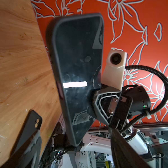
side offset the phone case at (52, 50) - 1.4 centimetres to the left
